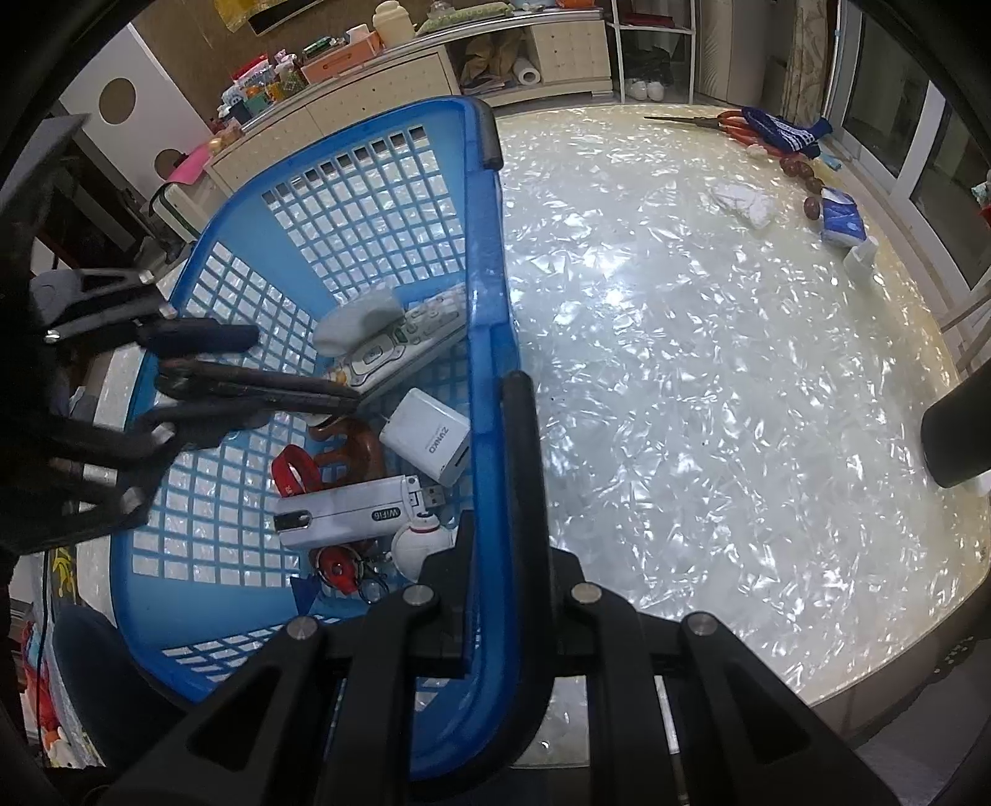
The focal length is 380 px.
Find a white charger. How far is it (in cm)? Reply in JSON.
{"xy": [428, 434], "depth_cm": 19.5}
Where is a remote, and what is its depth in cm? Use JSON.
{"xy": [397, 354], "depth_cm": 21.7}
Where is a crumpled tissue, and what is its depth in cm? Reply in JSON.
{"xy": [744, 202], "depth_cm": 23.7}
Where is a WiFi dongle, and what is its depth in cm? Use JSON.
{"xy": [353, 515], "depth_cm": 17.8}
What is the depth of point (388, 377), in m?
0.22
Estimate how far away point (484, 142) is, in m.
0.11
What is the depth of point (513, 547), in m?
0.07
